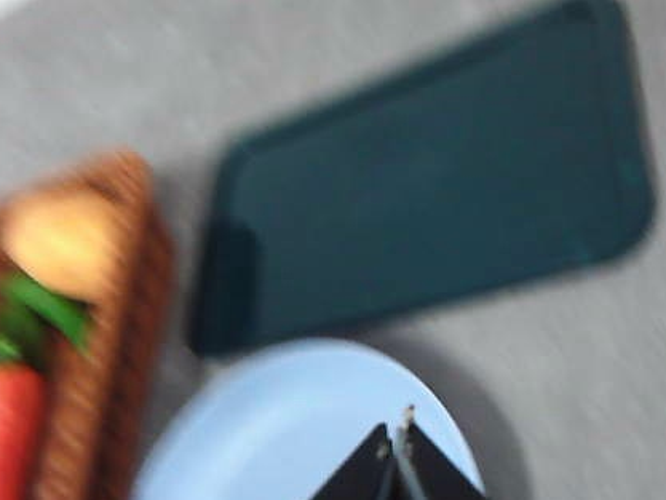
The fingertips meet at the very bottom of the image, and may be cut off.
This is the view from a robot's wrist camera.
Input: Should the jaws be shifted right to match up with the light blue plate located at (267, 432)? (Y/N)
Output: N
Input: Is the target, the brown wicker basket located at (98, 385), left or right of where the fingers are?
Output: In the photo, the brown wicker basket is found to the left of the gripper.
Input: Relative to the gripper, how far over to the left or right is the carrot located at (5, 393) in cm? Roughly is fine.
Output: Compared with the fingertips, the carrot located at (5, 393) sits off to the side by 24 centimeters left.
Input: How far ahead along the tool axis is the brown wicker basket from the TCP in cm? Roughly is fine.
Output: Only counting the approach direction, the brown wicker basket is forward of the fingertip plane by 22 centimeters.
